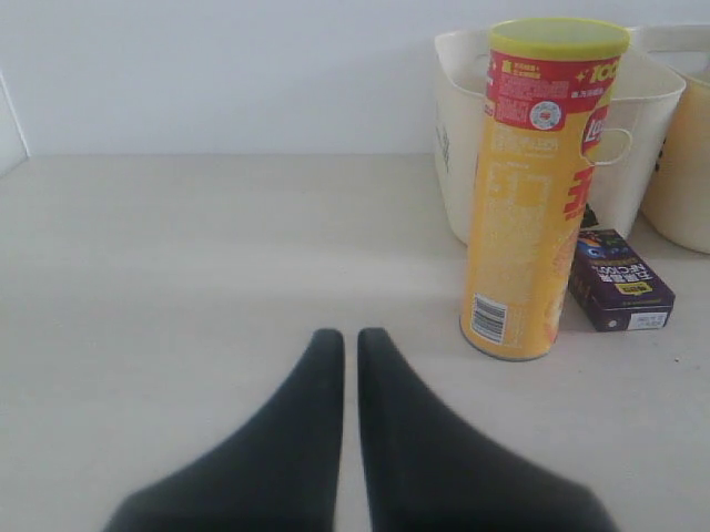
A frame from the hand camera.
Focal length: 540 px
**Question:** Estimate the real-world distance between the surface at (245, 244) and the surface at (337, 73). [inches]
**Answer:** They're about 9.6 inches apart.

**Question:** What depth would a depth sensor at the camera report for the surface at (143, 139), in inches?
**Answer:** The surface at (143, 139) sits about 26.8 inches away.

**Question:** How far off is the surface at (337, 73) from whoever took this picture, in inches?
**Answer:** 24.7 inches or so.

